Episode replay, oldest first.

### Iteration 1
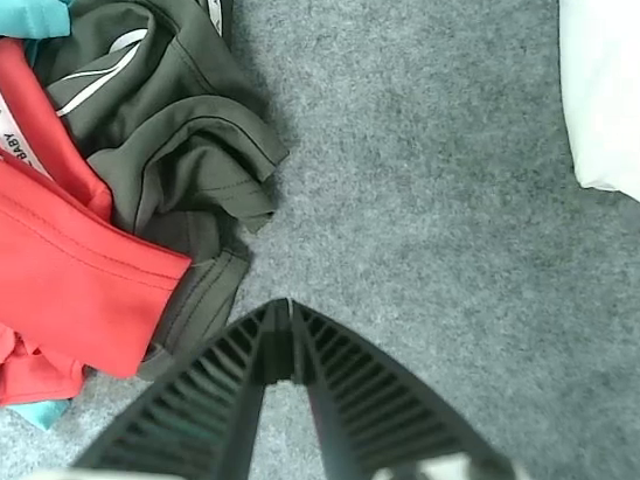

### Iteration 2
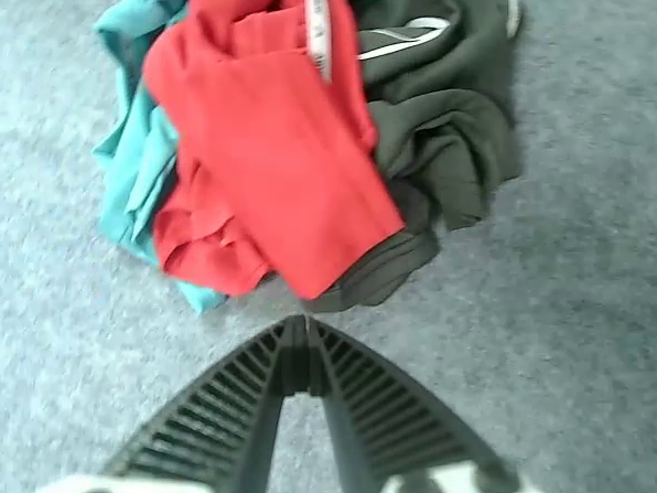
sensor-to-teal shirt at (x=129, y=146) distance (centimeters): 25

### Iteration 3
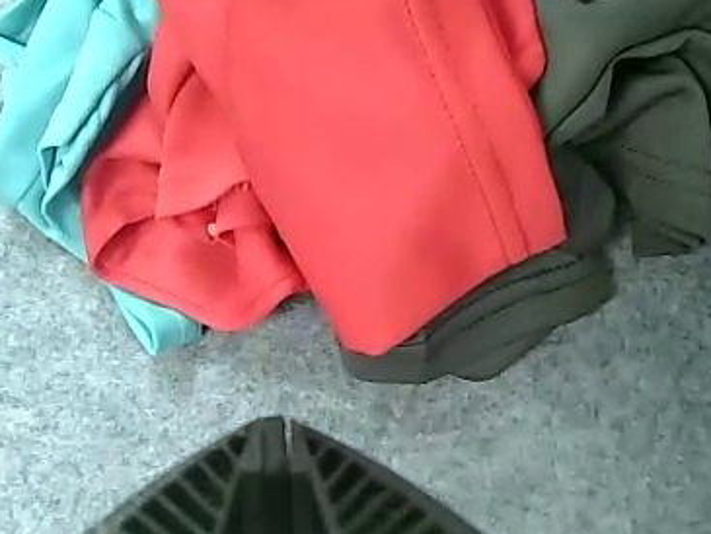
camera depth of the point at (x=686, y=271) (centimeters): 25
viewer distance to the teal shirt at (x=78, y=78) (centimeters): 22
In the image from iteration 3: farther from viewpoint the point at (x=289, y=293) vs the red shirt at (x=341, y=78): point at (x=289, y=293)
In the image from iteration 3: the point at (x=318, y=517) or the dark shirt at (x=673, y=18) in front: point at (x=318, y=517)
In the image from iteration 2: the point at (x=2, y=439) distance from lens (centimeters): 27
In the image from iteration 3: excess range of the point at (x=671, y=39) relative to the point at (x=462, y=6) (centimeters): 3
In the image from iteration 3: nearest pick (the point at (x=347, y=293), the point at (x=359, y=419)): point at (x=347, y=293)
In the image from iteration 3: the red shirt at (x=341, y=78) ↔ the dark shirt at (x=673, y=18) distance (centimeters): 9
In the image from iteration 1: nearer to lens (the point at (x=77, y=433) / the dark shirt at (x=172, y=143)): dark shirt at (x=172, y=143)
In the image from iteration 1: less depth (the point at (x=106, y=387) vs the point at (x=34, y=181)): point at (x=34, y=181)
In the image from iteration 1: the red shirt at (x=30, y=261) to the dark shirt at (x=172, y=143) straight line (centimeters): 7
